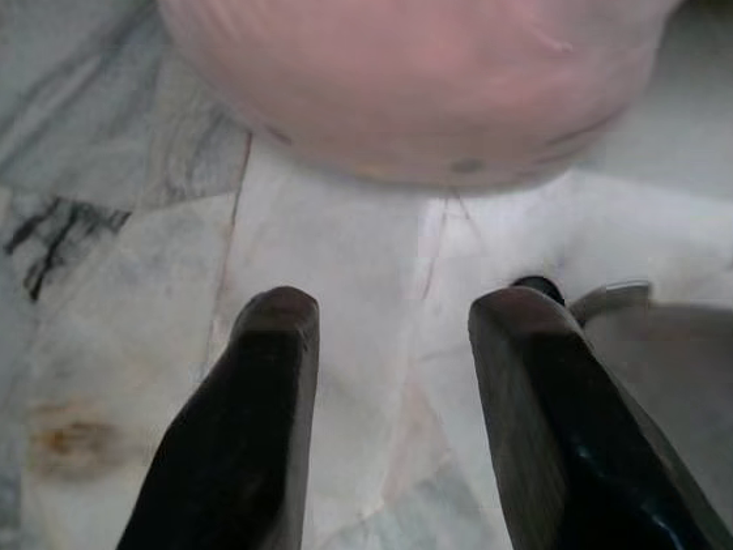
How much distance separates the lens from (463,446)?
25.03 inches

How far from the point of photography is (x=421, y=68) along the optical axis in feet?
1.208

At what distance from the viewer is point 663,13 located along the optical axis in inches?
13.84

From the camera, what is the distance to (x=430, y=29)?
34.4 cm

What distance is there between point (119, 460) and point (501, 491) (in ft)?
2.596

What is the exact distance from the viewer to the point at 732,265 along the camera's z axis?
1.878ft

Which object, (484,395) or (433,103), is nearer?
(484,395)

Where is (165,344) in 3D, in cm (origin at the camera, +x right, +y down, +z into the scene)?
(-27.2, 9.3, 70.8)

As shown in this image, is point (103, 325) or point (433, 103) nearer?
point (433, 103)

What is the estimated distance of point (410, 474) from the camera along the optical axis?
65.1 centimetres

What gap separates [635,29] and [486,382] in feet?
1.154

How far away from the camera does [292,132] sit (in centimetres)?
50.4

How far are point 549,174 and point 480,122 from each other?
0.735ft

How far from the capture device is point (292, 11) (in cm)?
35.6

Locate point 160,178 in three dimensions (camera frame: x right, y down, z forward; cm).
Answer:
(-27.5, -12.9, 69.7)

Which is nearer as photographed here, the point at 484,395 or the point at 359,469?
the point at 484,395

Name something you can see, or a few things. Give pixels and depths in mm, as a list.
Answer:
- pink pillow (421, 56): 360 mm

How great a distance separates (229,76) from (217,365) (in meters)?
0.422
